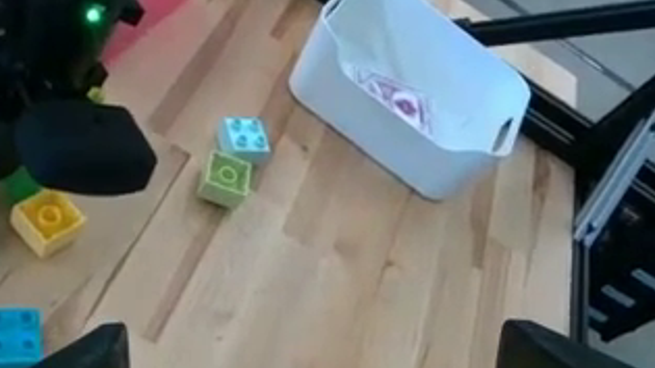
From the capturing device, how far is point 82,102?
32.4cm

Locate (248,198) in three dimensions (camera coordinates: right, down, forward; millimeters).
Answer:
(-62, 12, 516)

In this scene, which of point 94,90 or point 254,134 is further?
point 254,134

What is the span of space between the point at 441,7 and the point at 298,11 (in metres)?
0.217

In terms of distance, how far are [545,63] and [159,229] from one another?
59.1 centimetres

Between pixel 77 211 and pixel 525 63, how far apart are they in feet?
1.981

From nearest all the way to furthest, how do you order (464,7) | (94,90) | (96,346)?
(96,346) < (94,90) < (464,7)

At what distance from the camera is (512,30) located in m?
0.690

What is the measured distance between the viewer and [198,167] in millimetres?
509

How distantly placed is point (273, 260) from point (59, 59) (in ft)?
0.732

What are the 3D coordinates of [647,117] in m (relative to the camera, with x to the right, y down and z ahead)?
(0.318, -0.065, 0.714)

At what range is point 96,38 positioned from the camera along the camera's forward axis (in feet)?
1.092

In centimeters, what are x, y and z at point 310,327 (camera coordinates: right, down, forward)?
(-1.3, 10.2, 47.5)

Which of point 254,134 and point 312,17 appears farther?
point 312,17

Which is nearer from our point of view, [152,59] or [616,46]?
[152,59]

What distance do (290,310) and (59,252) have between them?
0.164 m

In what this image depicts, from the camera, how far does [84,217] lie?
1.338ft

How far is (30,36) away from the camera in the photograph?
0.315 meters

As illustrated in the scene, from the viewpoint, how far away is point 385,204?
1.925 feet

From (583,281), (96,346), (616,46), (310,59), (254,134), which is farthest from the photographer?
(616,46)

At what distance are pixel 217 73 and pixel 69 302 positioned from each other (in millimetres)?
255

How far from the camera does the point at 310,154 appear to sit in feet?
1.898

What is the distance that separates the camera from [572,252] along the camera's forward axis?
2.230 feet
